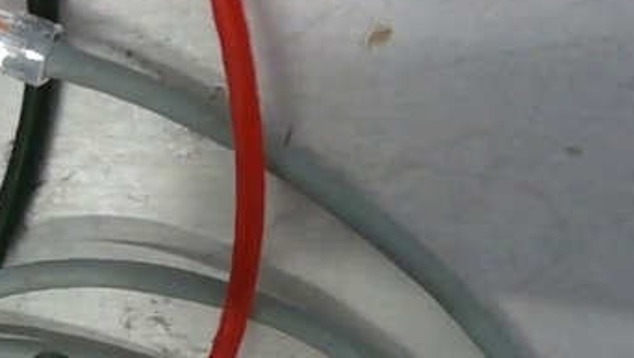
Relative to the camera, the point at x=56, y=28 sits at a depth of 15.6 centimetres.
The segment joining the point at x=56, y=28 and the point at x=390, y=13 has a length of 6.4 centimetres.
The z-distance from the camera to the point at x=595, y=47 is 15.2 centimetres.
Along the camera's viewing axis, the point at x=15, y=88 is 16.9 centimetres out.
